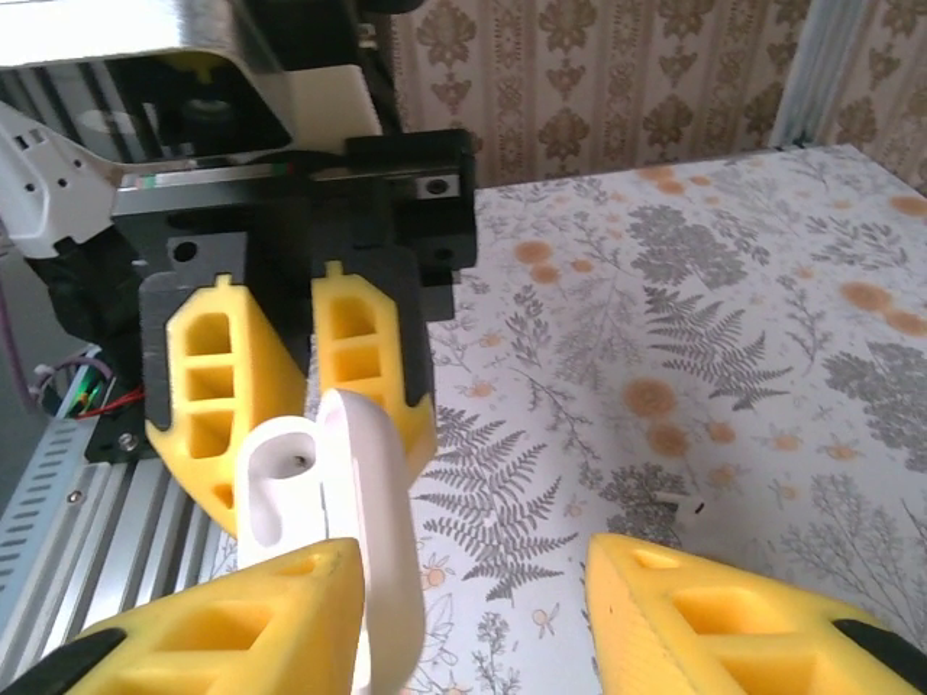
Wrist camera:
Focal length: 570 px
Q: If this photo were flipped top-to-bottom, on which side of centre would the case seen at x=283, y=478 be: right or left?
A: left
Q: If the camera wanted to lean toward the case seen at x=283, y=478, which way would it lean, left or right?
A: left
